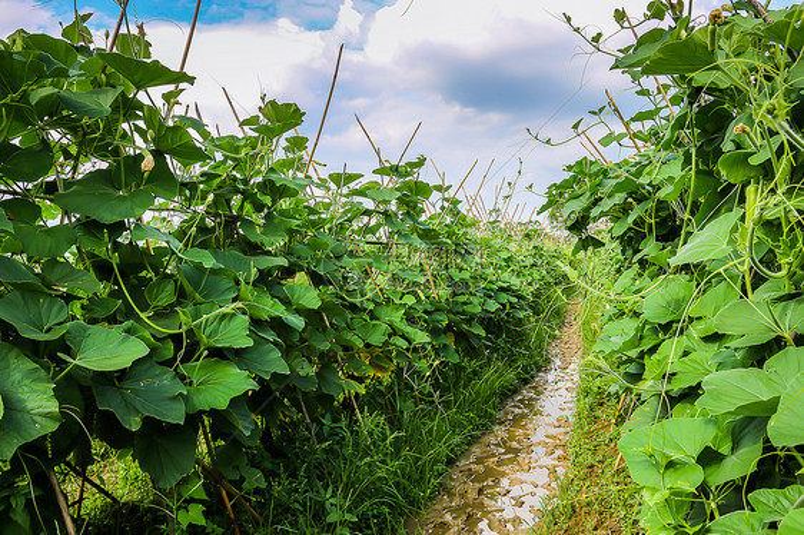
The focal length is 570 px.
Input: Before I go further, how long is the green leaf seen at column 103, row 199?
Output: 0.22 metres
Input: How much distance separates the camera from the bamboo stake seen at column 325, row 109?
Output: 2.29 metres
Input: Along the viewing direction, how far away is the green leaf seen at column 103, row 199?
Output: 1.32 metres
